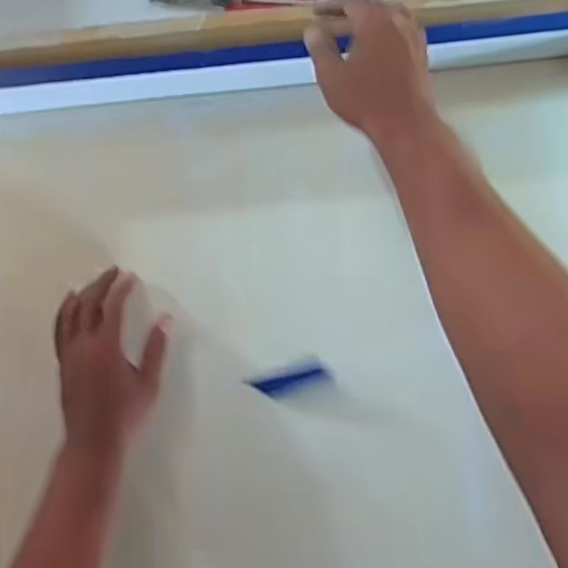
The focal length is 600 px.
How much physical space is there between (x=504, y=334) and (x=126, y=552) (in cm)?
40.2

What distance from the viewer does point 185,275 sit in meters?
0.638

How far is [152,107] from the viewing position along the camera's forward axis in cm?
61.9

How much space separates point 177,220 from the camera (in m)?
0.637

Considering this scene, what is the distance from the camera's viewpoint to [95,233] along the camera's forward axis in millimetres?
632

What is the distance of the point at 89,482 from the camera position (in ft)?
1.668

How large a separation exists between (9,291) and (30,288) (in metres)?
0.022

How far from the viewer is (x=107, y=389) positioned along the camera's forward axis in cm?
55.1

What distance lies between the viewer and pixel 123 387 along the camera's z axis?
1.827ft

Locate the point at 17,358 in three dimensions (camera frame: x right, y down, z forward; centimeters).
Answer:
(-28.1, 8.0, 60.6)

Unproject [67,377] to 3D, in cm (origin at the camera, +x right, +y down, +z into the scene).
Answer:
(-20.8, 8.8, 56.4)

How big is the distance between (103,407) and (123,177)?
0.791 feet

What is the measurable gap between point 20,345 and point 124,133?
254mm

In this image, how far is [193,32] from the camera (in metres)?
0.589

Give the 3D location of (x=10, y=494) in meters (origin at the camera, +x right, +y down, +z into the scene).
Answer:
(-0.276, 0.207, 0.599)

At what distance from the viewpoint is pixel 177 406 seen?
63.1 cm
